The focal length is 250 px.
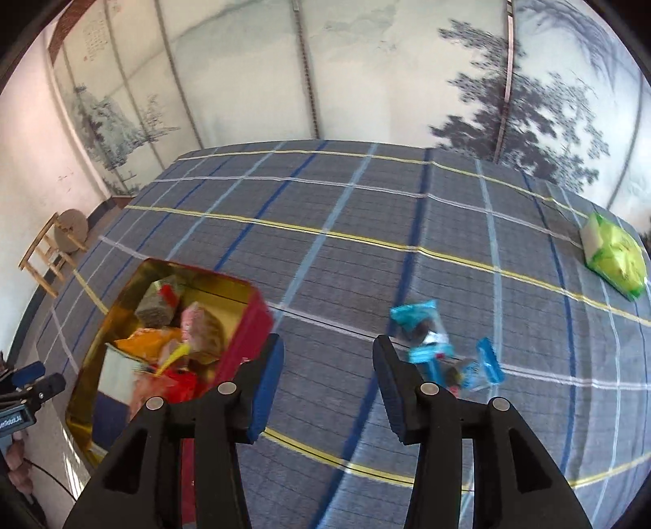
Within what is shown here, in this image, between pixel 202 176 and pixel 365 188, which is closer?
pixel 365 188

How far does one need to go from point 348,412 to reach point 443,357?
0.087 m

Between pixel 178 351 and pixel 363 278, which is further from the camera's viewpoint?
pixel 363 278

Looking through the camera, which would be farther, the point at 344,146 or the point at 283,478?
the point at 344,146

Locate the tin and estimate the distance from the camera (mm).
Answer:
[248, 322], 182 mm

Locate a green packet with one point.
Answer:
(614, 256)

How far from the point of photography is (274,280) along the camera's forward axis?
26.1 cm

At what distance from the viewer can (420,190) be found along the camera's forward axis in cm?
32.9

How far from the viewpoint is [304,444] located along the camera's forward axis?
159 mm

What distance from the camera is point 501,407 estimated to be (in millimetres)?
58

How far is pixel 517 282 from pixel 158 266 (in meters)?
0.408

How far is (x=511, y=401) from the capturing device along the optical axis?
0.488 feet

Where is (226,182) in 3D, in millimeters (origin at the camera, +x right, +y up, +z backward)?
(-189, 177, -423)

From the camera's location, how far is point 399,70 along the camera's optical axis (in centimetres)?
41.0

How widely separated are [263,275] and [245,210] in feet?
0.447

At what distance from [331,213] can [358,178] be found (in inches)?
3.71

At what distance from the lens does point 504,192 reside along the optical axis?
12.43 inches

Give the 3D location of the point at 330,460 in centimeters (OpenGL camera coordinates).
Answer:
(0.3, -13.6, -14.9)

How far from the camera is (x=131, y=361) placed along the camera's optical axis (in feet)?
0.585
